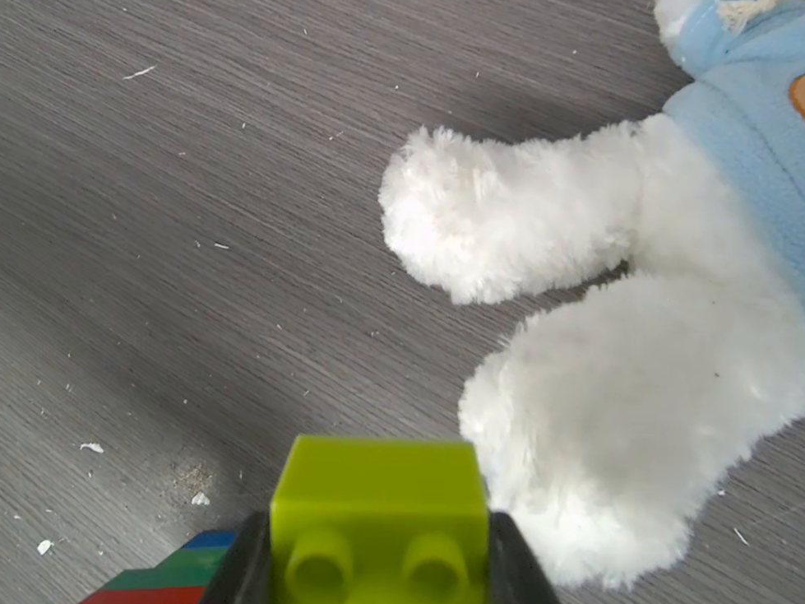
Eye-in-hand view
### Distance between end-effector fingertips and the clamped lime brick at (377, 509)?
2.0 centimeters

